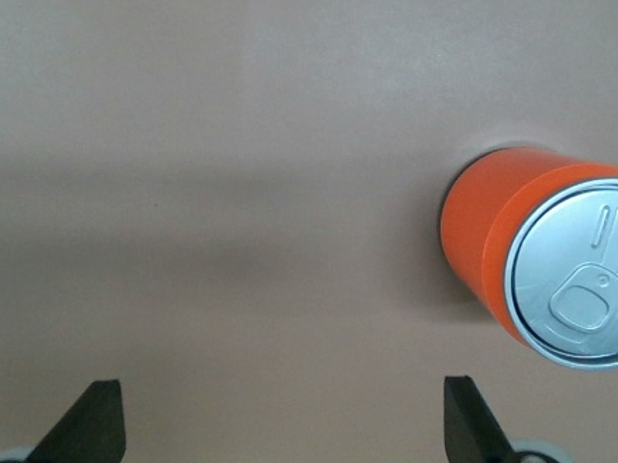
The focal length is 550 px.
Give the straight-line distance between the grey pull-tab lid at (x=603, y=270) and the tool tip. 36.8 cm
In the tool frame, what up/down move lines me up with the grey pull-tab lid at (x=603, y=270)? down 4.0 cm
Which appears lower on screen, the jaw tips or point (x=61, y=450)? point (x=61, y=450)
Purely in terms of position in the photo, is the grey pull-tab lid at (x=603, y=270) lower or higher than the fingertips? higher
